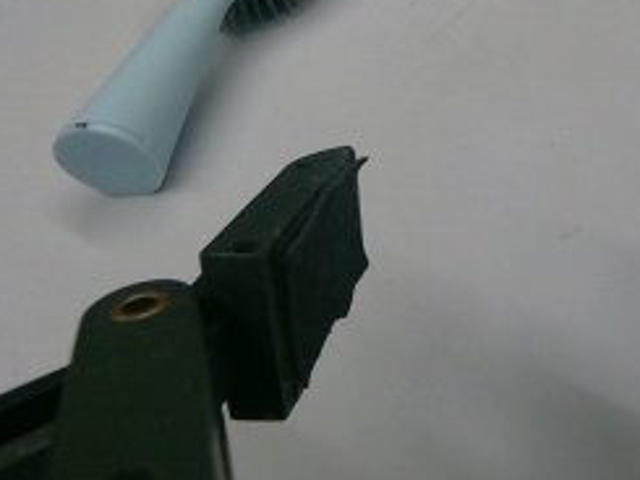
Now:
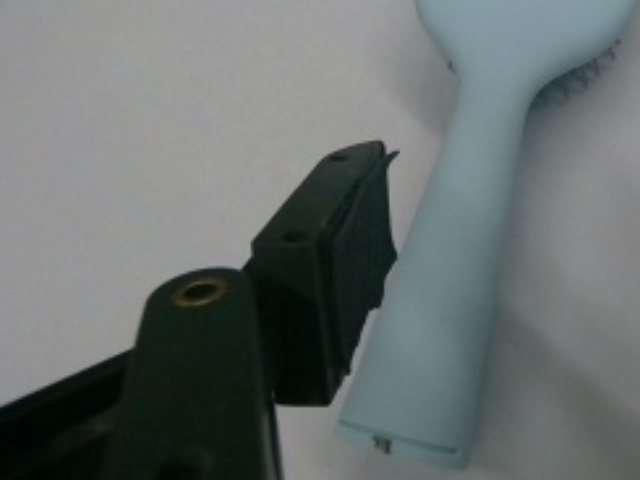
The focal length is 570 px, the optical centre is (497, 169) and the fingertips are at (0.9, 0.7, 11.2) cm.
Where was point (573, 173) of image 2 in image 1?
[277, 54]
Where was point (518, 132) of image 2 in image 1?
[216, 15]
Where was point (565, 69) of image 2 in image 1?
out of view
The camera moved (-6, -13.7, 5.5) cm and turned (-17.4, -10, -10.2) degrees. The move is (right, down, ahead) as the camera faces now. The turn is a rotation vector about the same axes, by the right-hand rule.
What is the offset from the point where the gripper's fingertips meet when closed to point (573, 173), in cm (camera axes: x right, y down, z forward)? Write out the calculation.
Match in image 1: (277, 54)
Lens distortion: small
With the camera's turn undone = (277, 54) rotated by (17.4, 10, 10.2) degrees = (407, -166)
Shift in y = -166 - 173 = -339 px
Pixels from centre = -166 - 169 = -335 px
Depth = (focal length * move down - pixels from centre * move ahead) / shift = (570 * (-13.7) - (-335) * 5.5) / (-339) = (-7809 - (-1842.5)) / (-339) = -5966.5 / (-339) = 17.6 cm
Right of the camera = (x - centre x) * depth / focal length = (573 - 497) * 17.6 / 570 = 2.3 cm
Down from the camera = (y - centre y) * depth / focal length = (173 - 169) * 17.6 / 570 = 0.1 cm
From the fingertips = (right, down, depth) - fingertips = (2.3, 0.1, 17.6) - (0.9, 0.7, 11.2) = (1.4, -0.6, 6.4) cm
Between the fingers? no
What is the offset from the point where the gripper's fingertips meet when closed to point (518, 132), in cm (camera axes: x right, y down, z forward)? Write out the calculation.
Match in image 1: (216, 15)
Lens distortion: small
With the camera's turn undone = (216, 15) rotated by (17.4, 10, 10.2) degrees = (348, -220)
Shift in y = -220 - 132 = -352 px
Pixels from centre = -220 - 169 = -389 px
Depth = (focal length * move down - pixels from centre * move ahead) / shift = (570 * (-13.7) - (-389) * 5.5) / (-352) = (-7809 - (-2139.5)) / (-352) = -5669.5 / (-352) = 16.1 cm
Right of the camera = (x - centre x) * depth / focal length = (518 - 497) * 16.1 / 570 = 0.6 cm
Down from the camera = (y - centre y) * depth / focal length = (132 - 169) * 16.1 / 570 = -1.0 cm
From the fingertips = (right, down, depth) - fingertips = (0.6, -1.0, 16.1) - (0.9, 0.7, 11.2) = (-0.3, -1.7, 4.9) cm
Between the fingers? no
